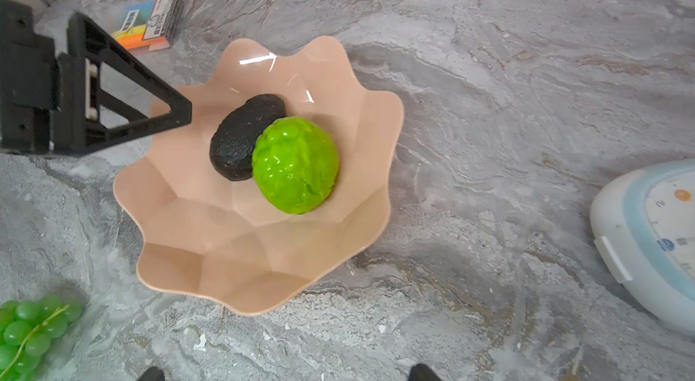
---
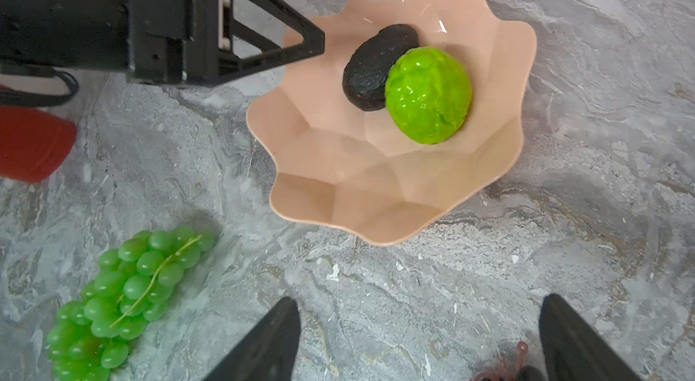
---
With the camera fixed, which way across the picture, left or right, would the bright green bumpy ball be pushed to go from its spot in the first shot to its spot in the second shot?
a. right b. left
a. right
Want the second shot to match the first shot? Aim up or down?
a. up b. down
a. up
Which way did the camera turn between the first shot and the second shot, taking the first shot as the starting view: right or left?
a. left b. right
a. left
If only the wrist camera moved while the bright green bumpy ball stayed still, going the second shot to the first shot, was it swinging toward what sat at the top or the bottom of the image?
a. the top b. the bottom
a. the top
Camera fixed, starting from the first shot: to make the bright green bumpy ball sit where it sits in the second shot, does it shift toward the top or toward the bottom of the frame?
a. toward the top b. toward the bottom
a. toward the top
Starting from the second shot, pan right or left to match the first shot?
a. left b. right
b. right
